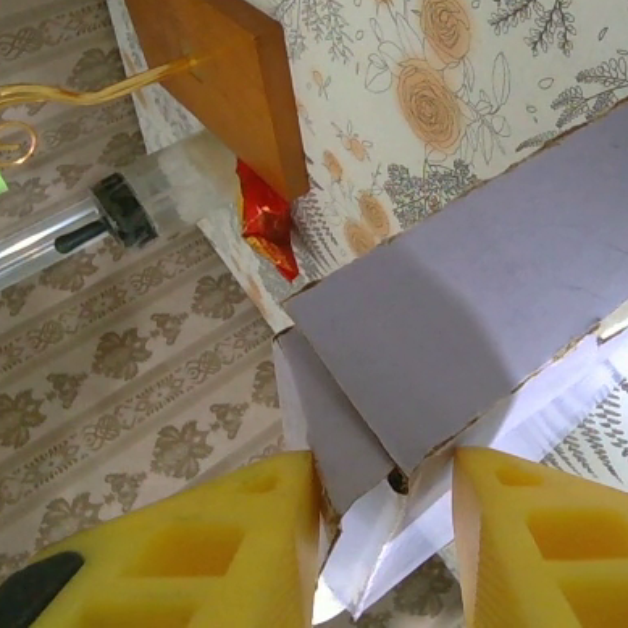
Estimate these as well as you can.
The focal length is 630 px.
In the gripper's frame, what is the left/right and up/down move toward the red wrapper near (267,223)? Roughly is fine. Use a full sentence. In the end effector's frame, pointing the fingers straight at the red wrapper near (267,223) calls for a shift of 77mm left and 102mm down.
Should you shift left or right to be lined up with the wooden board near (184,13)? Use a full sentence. The wooden board near (184,13) lies to the gripper's left.
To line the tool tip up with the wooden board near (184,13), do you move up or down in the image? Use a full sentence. Judging by the wrist camera, the tool tip reaches alignment with the wooden board near (184,13) by moving up.
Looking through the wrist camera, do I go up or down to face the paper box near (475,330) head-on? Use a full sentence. To point straight at the paper box near (475,330), the robot's hand shifts in its camera picture up.
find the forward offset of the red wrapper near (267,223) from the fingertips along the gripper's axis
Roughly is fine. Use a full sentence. Along the gripper's pointing direction, the red wrapper near (267,223) lies ahead of the fingertips by 331mm.
